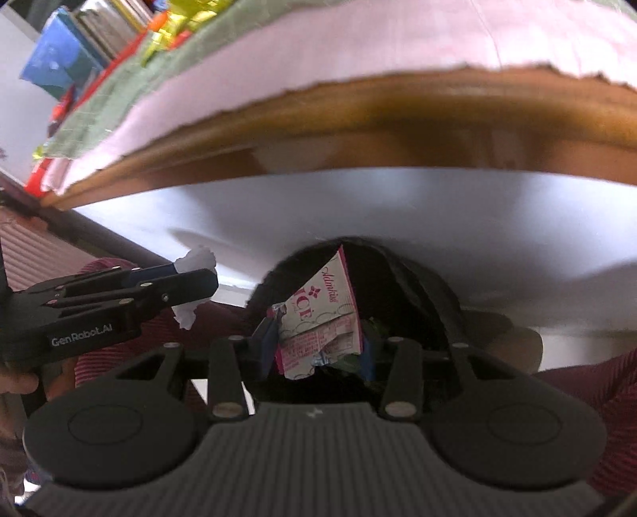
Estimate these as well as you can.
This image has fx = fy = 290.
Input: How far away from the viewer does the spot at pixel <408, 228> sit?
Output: 27.4 centimeters.
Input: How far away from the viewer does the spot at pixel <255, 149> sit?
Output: 16.7 centimeters.
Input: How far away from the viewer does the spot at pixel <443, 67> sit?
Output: 8.8 centimeters.
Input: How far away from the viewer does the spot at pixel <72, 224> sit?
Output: 53.7 centimeters.
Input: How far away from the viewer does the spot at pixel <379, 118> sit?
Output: 11.2 centimeters.
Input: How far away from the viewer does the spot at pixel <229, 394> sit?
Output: 6.2 centimeters.
